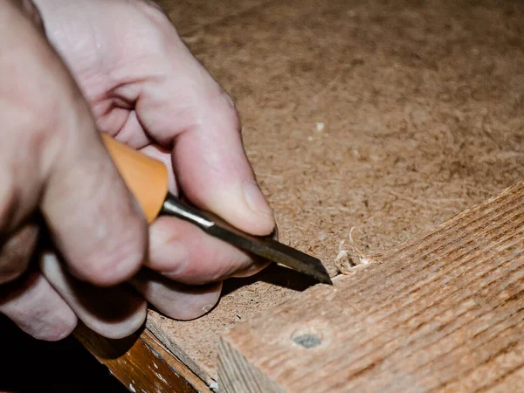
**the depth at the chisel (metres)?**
0.323

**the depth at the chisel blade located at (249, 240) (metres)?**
0.327

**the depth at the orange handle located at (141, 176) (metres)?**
0.315

